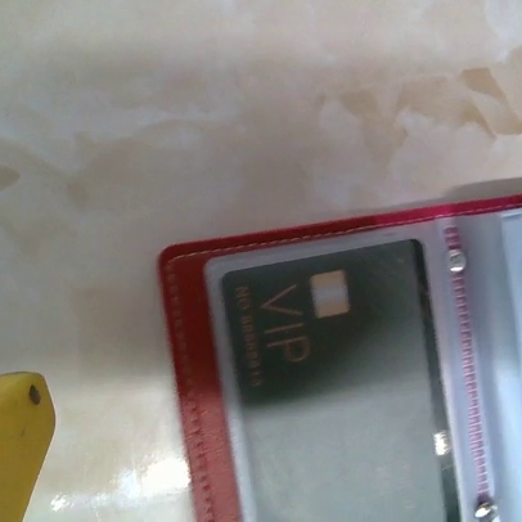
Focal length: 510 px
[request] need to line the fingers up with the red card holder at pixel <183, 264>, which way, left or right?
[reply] Looks like left.
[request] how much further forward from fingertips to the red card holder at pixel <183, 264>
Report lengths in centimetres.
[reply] 4.4 centimetres.
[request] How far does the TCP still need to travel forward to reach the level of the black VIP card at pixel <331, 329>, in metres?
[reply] Close to 0.041 metres.
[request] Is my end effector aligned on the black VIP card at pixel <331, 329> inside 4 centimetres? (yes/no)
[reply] yes
